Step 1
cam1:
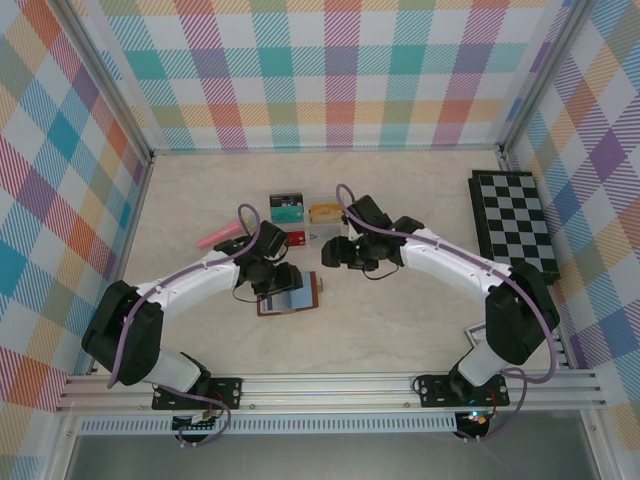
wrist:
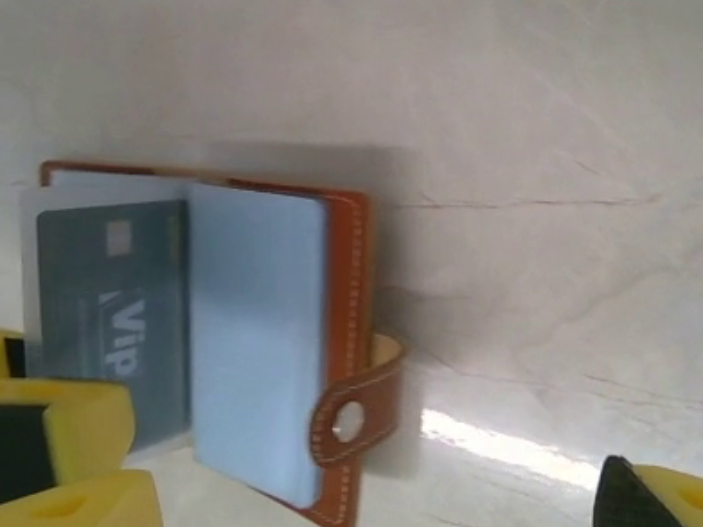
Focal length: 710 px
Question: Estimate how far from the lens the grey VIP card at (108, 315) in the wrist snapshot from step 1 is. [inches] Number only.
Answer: 8.2

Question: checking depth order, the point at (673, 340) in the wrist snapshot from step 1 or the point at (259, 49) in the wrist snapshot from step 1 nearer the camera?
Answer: point at (673, 340) in the wrist snapshot from step 1

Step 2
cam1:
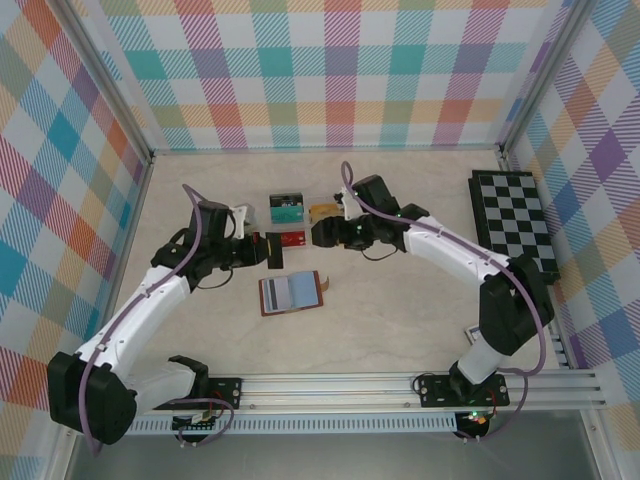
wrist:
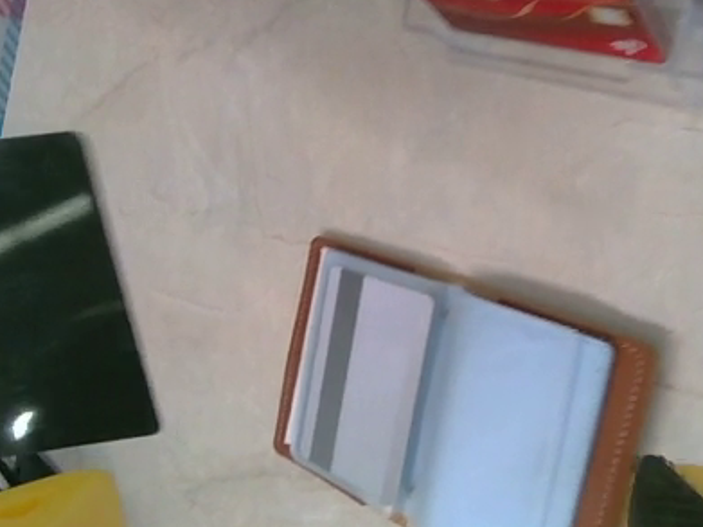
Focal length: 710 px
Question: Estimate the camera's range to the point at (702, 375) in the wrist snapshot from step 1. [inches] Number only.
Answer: 7.0

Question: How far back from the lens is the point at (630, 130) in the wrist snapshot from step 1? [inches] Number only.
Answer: 7.0

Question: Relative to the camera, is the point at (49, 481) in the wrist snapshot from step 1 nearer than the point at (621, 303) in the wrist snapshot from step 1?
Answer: yes

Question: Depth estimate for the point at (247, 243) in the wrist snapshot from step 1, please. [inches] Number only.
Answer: 8.4

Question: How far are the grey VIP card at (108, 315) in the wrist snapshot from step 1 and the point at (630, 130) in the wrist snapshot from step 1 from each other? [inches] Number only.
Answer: 6.0

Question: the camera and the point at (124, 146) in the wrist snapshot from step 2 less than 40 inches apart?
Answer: yes

